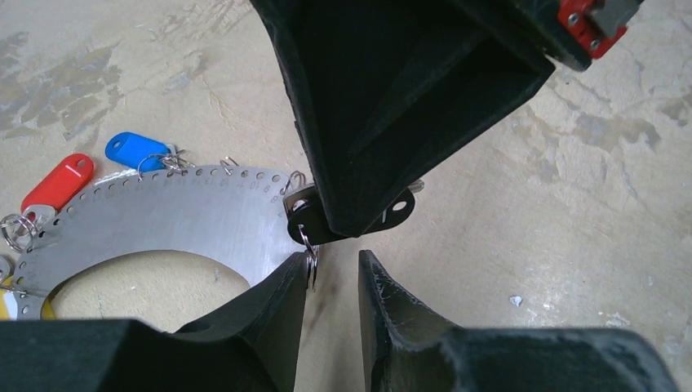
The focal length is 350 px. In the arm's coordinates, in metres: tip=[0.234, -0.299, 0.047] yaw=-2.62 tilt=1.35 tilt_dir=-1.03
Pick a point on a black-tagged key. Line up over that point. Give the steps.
Black-tagged key: at (303, 222)
Spot straight below the gripper: (333, 258)
Offset right in the picture ≈ -0.006 m
Offset up in the picture ≈ 0.002 m
Picture right, in the arm's axes = (cos(yaw), sin(yaw)) = (cos(-2.62), sin(-2.62)) = (-0.867, -0.498)
Picture up, in the arm's axes = (-sin(yaw), cos(yaw)) = (0.498, -0.867)
Move = offset right × picture right + offset up × picture up = -0.006 × (-0.867, -0.498) + 0.002 × (0.498, -0.867) = (0.006, 0.001) m
Target = tip + move = (0.234, -0.299) + (0.006, 0.001) = (0.240, -0.298) m
Length of the move = √(0.006² + 0.001²) = 0.006 m
Already lined up (within 0.02 m)? 0.006 < 0.02, so yes
